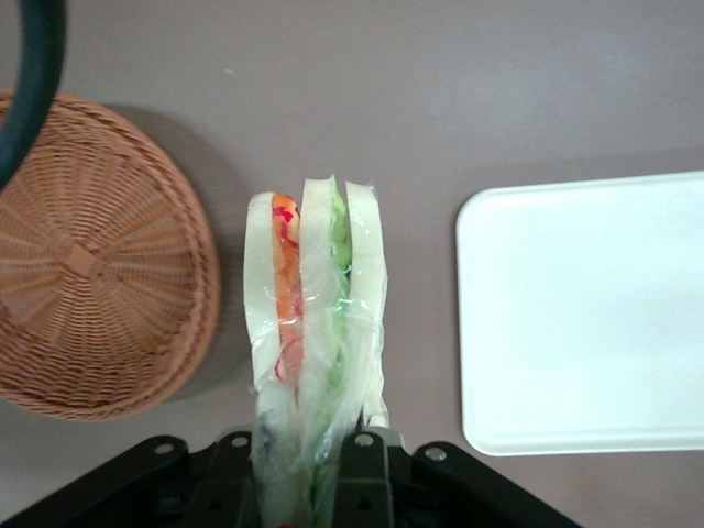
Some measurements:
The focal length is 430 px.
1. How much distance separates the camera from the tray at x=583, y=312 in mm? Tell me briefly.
Depth: 396 millimeters.
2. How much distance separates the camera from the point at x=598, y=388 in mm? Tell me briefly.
Depth: 412 millimeters.
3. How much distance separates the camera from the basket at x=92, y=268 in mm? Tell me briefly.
Depth: 402 millimeters.
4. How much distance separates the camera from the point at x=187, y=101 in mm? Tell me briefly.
Depth: 377 millimeters.
